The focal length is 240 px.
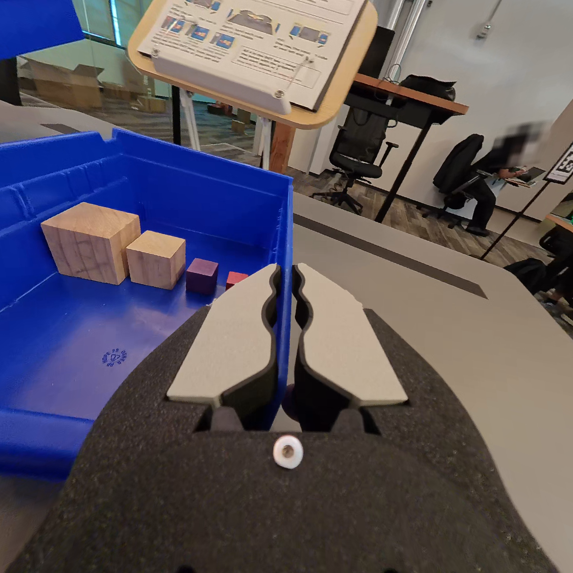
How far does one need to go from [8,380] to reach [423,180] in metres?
4.786

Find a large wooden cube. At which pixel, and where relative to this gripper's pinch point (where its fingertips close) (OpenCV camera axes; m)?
(88, 240), offset (-0.160, -0.027, 0.051)

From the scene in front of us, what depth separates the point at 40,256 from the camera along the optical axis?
0.199 meters

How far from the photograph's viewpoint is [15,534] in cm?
10.6

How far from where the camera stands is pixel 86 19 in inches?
158.59

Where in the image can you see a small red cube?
(235, 277)

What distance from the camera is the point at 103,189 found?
256 mm

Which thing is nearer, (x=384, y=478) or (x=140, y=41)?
(x=384, y=478)

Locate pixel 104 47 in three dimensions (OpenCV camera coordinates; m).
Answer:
(-3.117, -4.081, 4.107)

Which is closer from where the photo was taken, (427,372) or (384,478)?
(384,478)

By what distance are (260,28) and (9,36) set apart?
32.7 centimetres

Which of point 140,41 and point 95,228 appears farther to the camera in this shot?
point 140,41

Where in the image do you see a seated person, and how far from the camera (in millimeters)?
[483, 186], 3214 millimeters

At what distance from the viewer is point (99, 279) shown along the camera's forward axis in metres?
0.218

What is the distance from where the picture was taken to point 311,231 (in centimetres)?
44.5

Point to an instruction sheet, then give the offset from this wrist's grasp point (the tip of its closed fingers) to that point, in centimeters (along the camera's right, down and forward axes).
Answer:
(254,52), offset (-4.8, -33.1, 20.9)

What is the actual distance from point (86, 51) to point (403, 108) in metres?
5.491

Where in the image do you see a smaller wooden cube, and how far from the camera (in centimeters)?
(155, 259), 21.3 centimeters

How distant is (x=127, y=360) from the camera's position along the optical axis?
0.173m

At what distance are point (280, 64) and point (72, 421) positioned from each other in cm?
45.7

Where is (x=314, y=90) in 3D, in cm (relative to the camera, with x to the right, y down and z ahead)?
(3.9, -27.4, 33.6)

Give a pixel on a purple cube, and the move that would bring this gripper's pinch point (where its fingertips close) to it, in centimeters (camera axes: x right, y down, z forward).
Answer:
[201, 276], offset (-8.0, 0.1, 8.2)

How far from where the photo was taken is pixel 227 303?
0.095 meters
